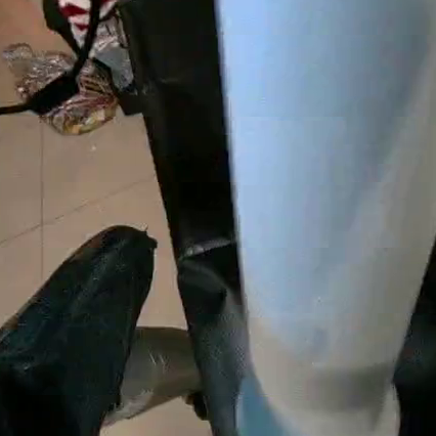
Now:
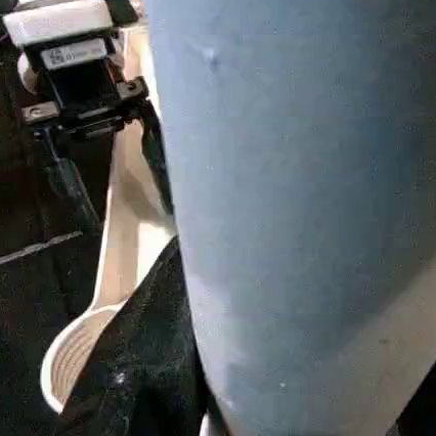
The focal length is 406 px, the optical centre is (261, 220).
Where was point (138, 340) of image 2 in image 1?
moved
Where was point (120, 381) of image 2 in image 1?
moved
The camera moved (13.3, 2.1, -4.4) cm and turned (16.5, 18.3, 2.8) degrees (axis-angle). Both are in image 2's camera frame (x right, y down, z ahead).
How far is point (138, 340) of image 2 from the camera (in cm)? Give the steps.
Same point in image 1: it moved, so can't triangulate
Depth by eye ≈ 6.7 cm
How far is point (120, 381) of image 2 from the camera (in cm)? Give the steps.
Same point in image 1: it moved, so can't triangulate
Depth by eye ≈ 6.1 cm
